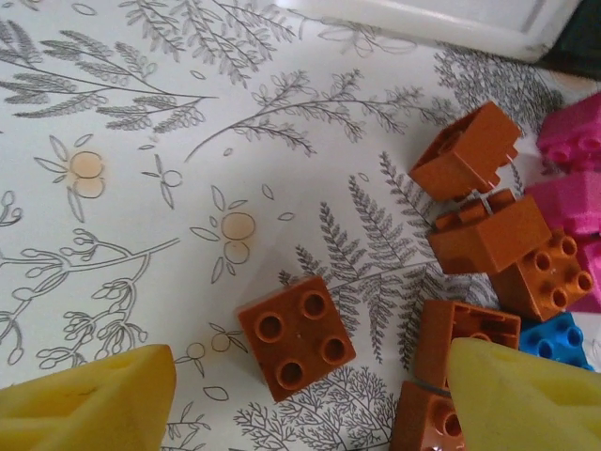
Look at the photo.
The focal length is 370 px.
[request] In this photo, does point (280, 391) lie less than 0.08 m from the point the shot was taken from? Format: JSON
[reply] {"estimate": false}
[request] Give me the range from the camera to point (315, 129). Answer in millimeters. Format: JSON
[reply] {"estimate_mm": 156}
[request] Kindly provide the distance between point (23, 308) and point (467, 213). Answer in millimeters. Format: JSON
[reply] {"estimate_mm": 160}
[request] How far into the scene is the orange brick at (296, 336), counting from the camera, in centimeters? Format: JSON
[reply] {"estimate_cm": 12.4}
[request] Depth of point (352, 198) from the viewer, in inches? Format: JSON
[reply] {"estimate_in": 6.1}
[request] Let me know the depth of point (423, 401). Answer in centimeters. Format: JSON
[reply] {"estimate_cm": 13.4}
